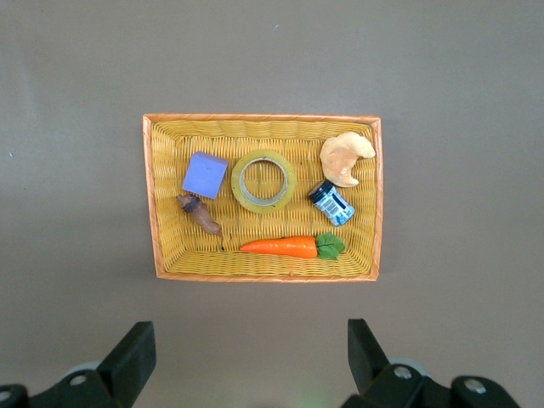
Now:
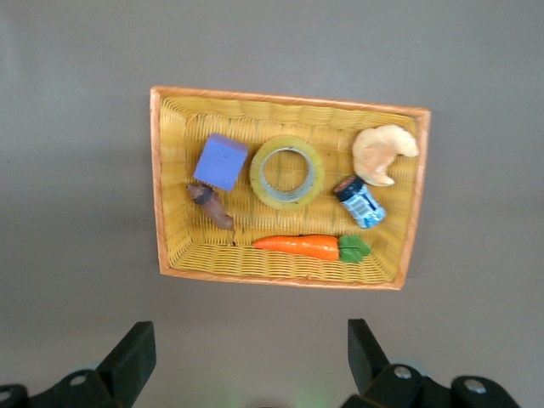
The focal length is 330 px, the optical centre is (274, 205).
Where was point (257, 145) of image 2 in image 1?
[237, 159]
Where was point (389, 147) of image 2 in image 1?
[349, 151]
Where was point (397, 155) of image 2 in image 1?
[358, 158]
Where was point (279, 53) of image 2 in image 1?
[250, 81]
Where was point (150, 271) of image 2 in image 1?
[150, 280]
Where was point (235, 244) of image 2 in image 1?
[224, 249]
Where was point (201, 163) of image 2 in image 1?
[187, 176]
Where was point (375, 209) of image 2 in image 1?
[344, 207]
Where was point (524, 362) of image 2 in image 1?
[510, 350]
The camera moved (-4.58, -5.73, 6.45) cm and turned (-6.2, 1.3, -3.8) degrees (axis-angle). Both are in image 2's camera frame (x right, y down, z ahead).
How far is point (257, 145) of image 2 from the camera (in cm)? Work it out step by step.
Match in image 1: (237, 159)
Lens distortion: small
Corrected for the turn = (237, 159) rotated by (6.2, -1.3, 3.8) degrees = (233, 119)
Disparity in y = 119 - 145 = -26 px
Pixels from centre = 119 - 205 = -86 px
Depth = (focal length * move down - pixels from centre * move ahead) / disparity = (330 * (-5.73) - (-86) * 6.45) / (-26) = (-1890.9 - (-554.7)) / (-26) = -1336.2 / (-26) = 51.4 cm
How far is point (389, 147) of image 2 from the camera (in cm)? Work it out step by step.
Match in image 1: (349, 151)
Lens distortion: small
Corrected for the turn = (349, 151) rotated by (6.2, -1.3, 3.8) degrees = (347, 119)
Disparity in x = 347 - 389 = -42 px
Pixels from centre = 347 - 274 = 73 px
Depth = (focal length * move right - pixels from centre * move ahead) / disparity = (330 * (-4.58) - 73 * 6.45) / (-42) = (-1511.4 - 470.85) / (-42) = -1982.25 / (-42) = 47.2 cm
